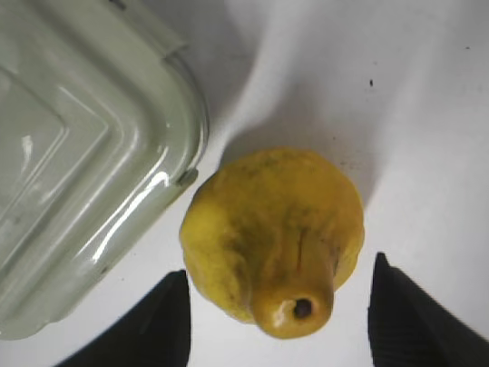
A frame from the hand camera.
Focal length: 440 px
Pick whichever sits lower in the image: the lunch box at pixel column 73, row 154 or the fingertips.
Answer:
The fingertips
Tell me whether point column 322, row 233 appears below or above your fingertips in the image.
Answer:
Above
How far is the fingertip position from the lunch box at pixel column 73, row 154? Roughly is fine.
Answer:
81 millimeters
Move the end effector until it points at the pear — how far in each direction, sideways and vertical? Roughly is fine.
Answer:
5 millimeters left and 4 millimeters up
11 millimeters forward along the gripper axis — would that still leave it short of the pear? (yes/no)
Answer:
Yes
